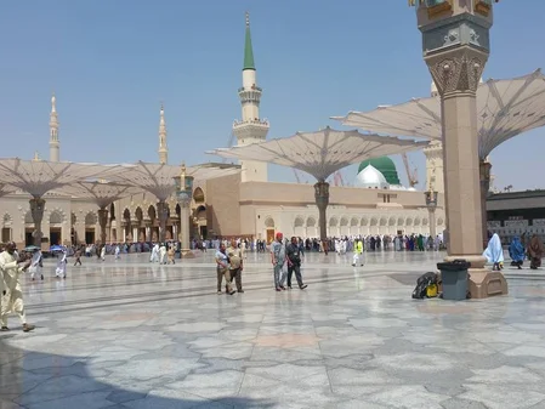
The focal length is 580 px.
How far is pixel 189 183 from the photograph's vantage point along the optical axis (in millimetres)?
32760

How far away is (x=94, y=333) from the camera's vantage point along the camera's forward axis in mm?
6824

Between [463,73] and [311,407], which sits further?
[463,73]

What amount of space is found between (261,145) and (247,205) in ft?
45.2

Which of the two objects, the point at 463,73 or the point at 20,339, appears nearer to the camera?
the point at 20,339

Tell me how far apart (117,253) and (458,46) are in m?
26.7

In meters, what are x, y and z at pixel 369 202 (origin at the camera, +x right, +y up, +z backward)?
(10.04, 0.25, -59.84)

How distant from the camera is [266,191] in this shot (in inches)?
1934

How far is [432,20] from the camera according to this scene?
31.8ft

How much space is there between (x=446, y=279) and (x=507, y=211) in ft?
113

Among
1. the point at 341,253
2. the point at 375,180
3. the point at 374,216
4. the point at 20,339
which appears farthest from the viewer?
the point at 375,180

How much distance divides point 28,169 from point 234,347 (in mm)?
34759

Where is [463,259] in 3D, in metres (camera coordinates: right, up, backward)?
(3.08, -0.88, -9.36)

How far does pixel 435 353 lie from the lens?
5.15m

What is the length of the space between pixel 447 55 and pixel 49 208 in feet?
181

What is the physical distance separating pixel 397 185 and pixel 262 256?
50405 mm

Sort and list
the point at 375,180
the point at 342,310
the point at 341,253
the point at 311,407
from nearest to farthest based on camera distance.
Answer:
the point at 311,407 < the point at 342,310 < the point at 341,253 < the point at 375,180

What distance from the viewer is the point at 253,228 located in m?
47.1

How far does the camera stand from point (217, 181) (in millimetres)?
48856

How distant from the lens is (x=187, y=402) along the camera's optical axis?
152 inches

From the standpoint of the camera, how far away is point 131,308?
30.1ft

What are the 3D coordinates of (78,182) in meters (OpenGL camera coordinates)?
(-15.12, 1.70, -44.77)

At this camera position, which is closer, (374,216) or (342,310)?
(342,310)
